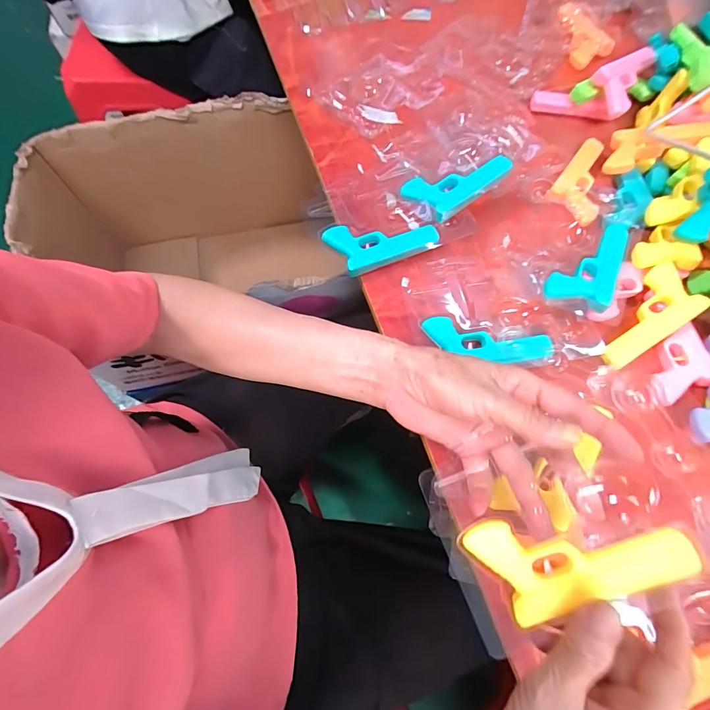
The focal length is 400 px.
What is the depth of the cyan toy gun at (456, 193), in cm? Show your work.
Edges: (400, 196), (512, 165)
Physical size ≈ 12.8 cm
Apparent size = √((512 - 400)² + (196 - 165)²) = 116 px
Depth = focal length · physical size / apparent size = 400 · 12.8 / 116 = 44.1 cm
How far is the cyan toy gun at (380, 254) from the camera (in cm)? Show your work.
Edges: (321, 240), (439, 240)
Physical size ≈ 13.1 cm
Apparent size = 439 - 321 = 118 px
Depth = focal length · physical size / apparent size = 400 · 13.1 / 118 = 44.4 cm
